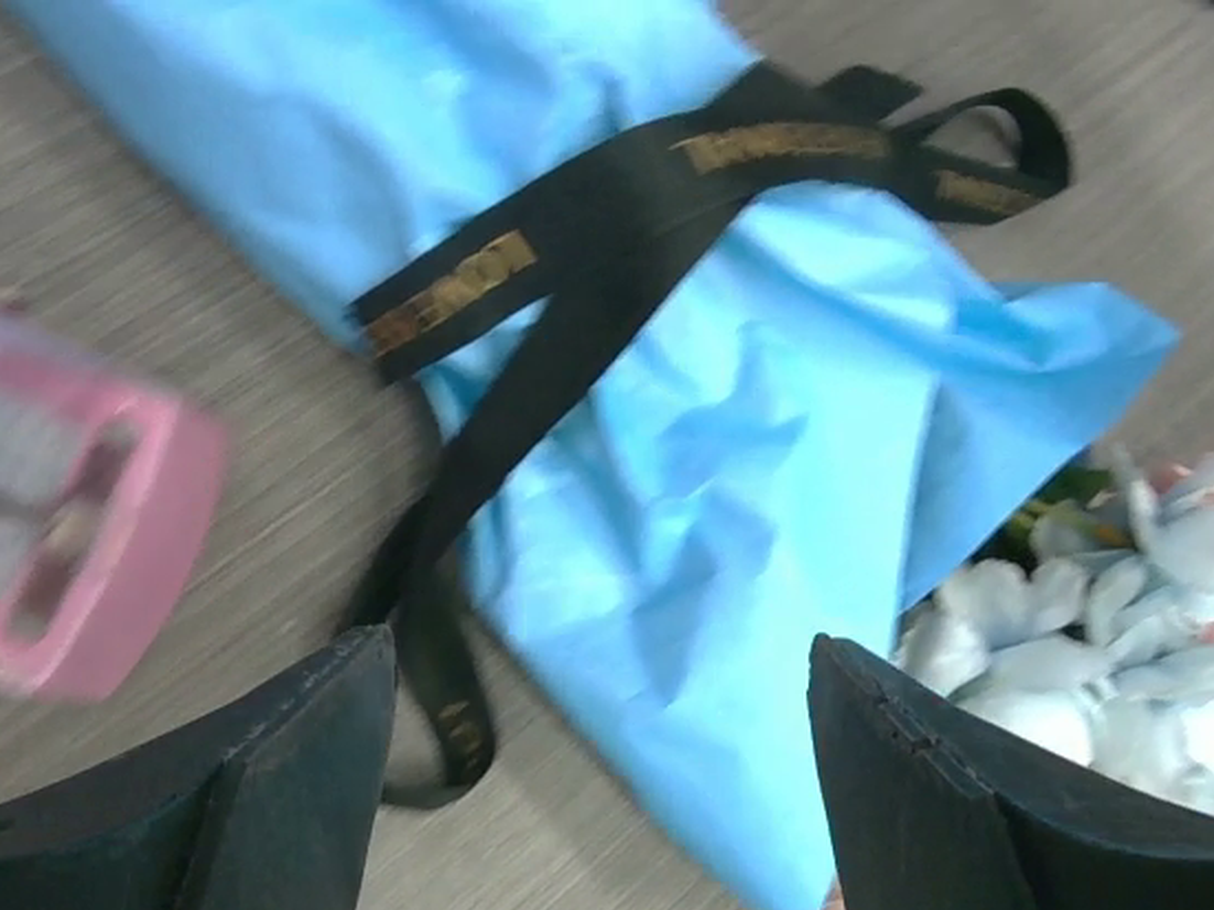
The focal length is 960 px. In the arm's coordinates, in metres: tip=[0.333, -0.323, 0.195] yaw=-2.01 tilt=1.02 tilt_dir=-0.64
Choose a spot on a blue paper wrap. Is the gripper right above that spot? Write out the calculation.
Blue paper wrap: pixel (844, 402)
Where the gripper would land: (445, 647)
Gap right in the image ≈ 0.092 m
Gap up in the image ≈ 0.064 m
Image right, in the arm's axes = (cos(yaw), sin(yaw)) = (cos(-2.01), sin(-2.01)) = (-0.425, -0.905)
Image up, in the arm's axes = (-sin(yaw), cos(yaw)) = (0.905, -0.425)
Move = gap right × image right + gap up × image up = 0.092 × (-0.425, -0.905) + 0.064 × (0.905, -0.425) = (0.019, -0.110) m
New position = tip + move = (0.333, -0.323) + (0.019, -0.110) = (0.352, -0.433) m
Distance to move = √(0.019² + (-0.110)²) = 0.112 m
Lined up (within 0.02 m)? 0.112 ≥ 0.02, so no
